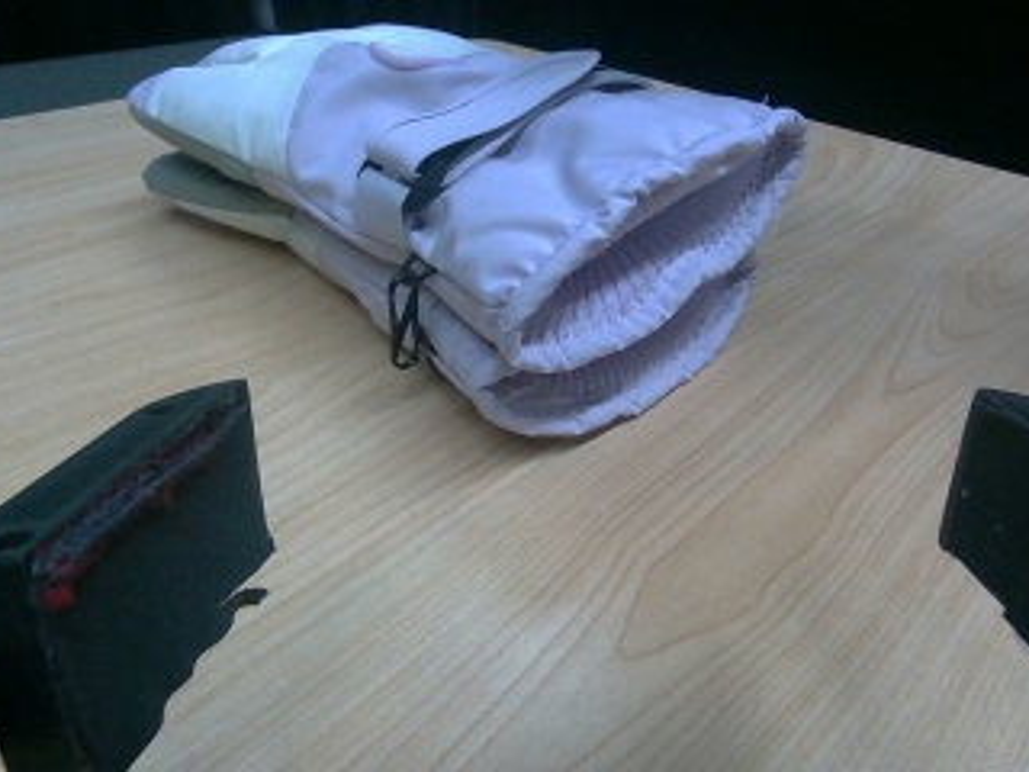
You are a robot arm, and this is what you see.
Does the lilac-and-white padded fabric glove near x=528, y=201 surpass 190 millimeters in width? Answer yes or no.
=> no
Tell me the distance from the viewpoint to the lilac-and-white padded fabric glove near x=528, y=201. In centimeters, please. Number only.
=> 16.0
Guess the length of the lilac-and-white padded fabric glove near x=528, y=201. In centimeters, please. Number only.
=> 23.5
